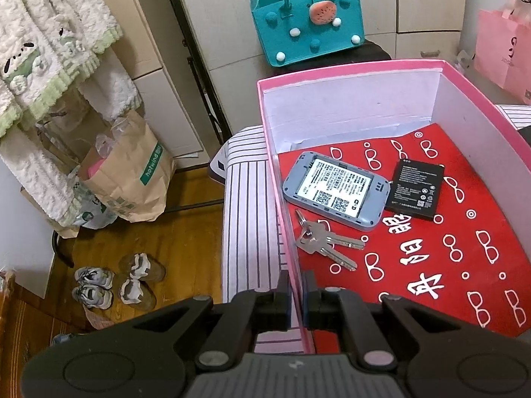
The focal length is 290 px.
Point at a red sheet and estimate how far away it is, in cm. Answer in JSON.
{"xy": [460, 243], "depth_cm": 21.8}
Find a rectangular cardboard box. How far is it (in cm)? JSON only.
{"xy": [487, 106], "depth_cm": 20.0}
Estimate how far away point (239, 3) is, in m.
0.665
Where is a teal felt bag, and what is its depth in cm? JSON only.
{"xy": [310, 28], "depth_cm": 63.8}
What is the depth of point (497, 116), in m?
0.192
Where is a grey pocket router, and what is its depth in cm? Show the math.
Position in the image: (336, 190)
Opposite edges: (289, 171), (384, 208)
Size in pixels = sqrt((384 - 289)^2 + (208 - 171)^2) = 102 px
Actual size ≈ 9.7 cm
Distance = focal length * actual size / size in pixels = 290 * 9.7 / 102 = 27.6 cm
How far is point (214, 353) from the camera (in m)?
0.060
